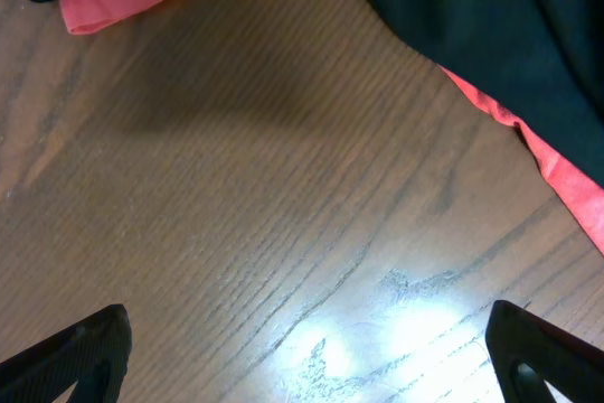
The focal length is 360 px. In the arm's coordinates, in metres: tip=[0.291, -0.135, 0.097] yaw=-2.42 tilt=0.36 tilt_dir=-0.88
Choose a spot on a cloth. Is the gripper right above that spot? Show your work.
Cloth: pixel (563, 57)
Going straight down, the gripper lands at: (303, 249)
Offset right in the image ≈ 0.130 m
Offset up in the image ≈ 0.100 m
Image right, in the arm's axes = (cos(yaw), sin(yaw)) = (cos(-2.42), sin(-2.42)) = (-0.751, -0.661)
Image up, in the arm's axes = (-sin(yaw), cos(yaw)) = (0.661, -0.751)
Move = offset right × image right + offset up × image up = 0.130 × (-0.751, -0.661) + 0.100 × (0.661, -0.751) = (-0.032, -0.161) m
New position = tip + move = (0.291, -0.135) + (-0.032, -0.161) = (0.259, -0.296) m
Length of the move = √((-0.032)² + (-0.161)²) = 0.164 m
Lined up (within 0.02 m)? 0.164 ≥ 0.02, so no
